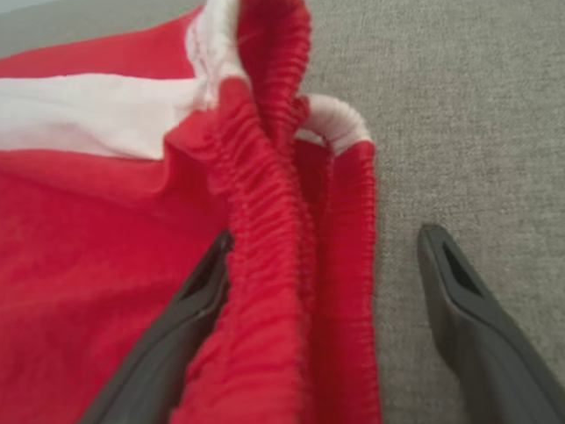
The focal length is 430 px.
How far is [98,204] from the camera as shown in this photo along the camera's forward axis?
10.8cm

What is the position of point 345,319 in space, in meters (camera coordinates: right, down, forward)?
(0.012, 0.020, 0.081)

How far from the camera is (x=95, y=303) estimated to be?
100 millimetres

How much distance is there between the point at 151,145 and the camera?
0.344 feet

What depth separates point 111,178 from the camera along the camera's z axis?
0.103 m

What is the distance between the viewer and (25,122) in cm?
11.7

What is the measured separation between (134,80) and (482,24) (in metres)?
0.107

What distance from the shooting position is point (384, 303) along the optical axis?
8.6 cm

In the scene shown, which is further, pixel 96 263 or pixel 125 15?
pixel 125 15

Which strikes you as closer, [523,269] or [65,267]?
[523,269]

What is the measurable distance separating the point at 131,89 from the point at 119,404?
7.5cm

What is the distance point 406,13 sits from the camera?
0.487 feet

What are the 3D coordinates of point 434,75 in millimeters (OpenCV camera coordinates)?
(45, -40, 121)

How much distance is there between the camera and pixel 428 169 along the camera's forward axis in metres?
0.100

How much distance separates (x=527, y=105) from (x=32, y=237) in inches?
5.06

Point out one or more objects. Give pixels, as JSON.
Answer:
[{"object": "gathered elastic waistband", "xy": [277, 168]}]

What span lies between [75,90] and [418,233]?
0.307 feet

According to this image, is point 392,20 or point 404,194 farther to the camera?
point 392,20
